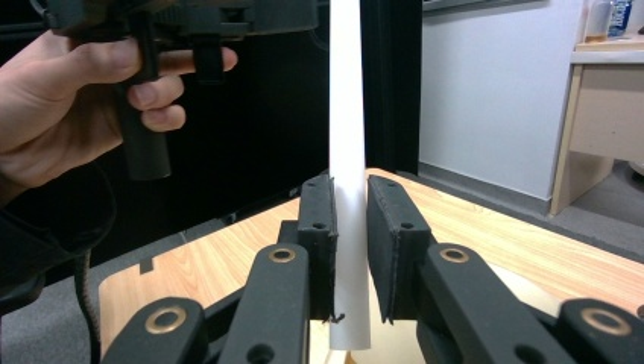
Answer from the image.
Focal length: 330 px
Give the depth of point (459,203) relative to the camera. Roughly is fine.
Its depth is about 0.60m.

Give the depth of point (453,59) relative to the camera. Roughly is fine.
Its depth is about 1.64m.

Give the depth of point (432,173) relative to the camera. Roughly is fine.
Its depth is about 2.00m.

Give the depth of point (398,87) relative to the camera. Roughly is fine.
Its depth is about 1.66m.

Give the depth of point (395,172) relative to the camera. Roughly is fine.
Its depth is about 1.86m.

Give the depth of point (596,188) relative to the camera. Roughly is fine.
Its depth is about 1.64m.

